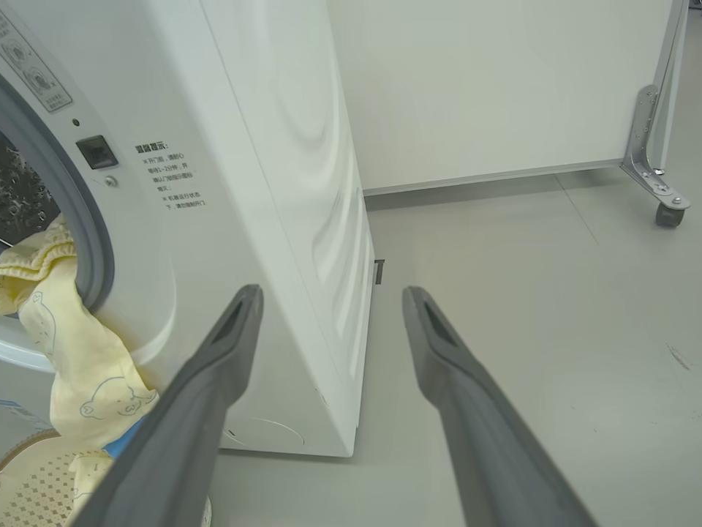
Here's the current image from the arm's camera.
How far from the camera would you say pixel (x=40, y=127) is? 216 millimetres
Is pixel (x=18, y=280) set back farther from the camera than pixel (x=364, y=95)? nope
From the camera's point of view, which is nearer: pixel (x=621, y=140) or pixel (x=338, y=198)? pixel (x=338, y=198)
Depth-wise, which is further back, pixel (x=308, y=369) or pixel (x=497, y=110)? pixel (x=497, y=110)
